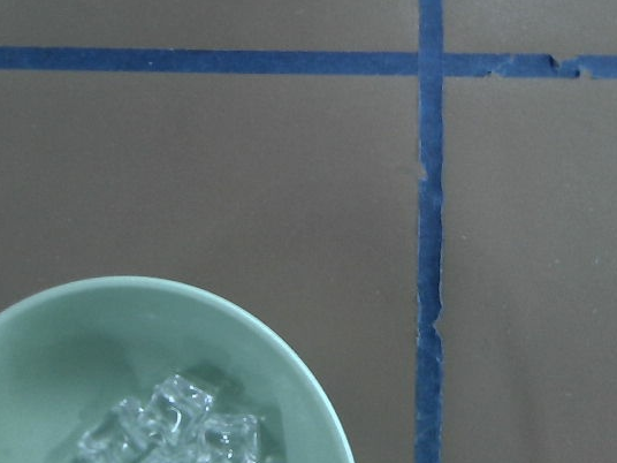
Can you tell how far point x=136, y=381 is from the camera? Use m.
0.192 metres
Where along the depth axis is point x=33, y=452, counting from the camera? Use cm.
18.5 centimetres
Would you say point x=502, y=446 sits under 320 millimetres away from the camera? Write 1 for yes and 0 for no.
1
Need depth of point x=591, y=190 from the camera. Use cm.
20.7 centimetres
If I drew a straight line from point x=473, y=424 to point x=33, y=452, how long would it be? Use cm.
15.7 centimetres
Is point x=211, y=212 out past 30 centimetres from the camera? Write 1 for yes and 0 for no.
0
